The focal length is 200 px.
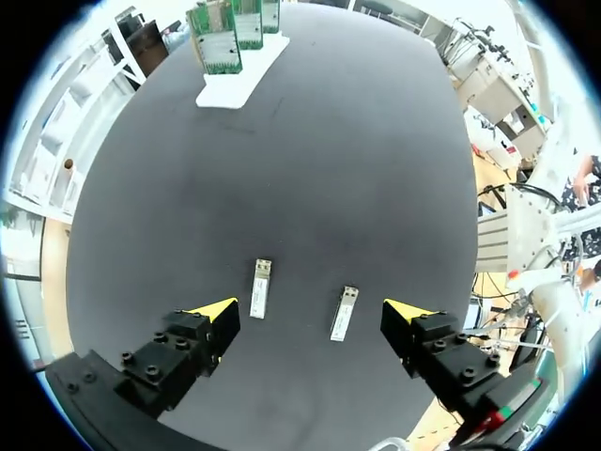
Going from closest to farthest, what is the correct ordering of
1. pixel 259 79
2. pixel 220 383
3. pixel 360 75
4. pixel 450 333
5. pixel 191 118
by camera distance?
1. pixel 450 333
2. pixel 220 383
3. pixel 191 118
4. pixel 259 79
5. pixel 360 75

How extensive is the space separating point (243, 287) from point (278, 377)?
105 millimetres

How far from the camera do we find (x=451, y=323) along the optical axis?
0.199 feet

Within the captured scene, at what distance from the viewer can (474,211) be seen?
230 millimetres

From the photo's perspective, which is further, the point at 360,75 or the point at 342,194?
the point at 360,75

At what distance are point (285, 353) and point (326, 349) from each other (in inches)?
1.68

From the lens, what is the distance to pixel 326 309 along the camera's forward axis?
7.29 inches

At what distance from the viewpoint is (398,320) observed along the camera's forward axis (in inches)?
3.28

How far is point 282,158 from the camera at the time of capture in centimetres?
20.9

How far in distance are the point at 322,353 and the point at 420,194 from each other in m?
0.22

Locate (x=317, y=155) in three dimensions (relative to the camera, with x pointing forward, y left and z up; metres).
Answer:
(0.215, -0.009, 0.085)

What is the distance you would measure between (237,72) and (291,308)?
11.56 inches

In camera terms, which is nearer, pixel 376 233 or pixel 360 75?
pixel 376 233

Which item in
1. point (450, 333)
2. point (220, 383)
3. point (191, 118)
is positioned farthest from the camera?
point (191, 118)

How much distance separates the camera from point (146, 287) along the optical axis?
0.17 m

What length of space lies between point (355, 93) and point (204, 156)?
0.23 meters

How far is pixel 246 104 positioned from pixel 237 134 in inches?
2.17

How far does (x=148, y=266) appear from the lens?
17.0 centimetres

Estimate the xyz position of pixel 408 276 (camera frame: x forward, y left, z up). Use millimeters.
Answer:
(200, -111, -53)

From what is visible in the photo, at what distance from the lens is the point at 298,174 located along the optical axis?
8.18 inches

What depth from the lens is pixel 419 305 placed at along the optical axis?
0.640 ft

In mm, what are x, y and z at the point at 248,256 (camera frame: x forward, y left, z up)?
(187, 60, -27)

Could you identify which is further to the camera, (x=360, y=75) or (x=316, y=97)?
(x=360, y=75)
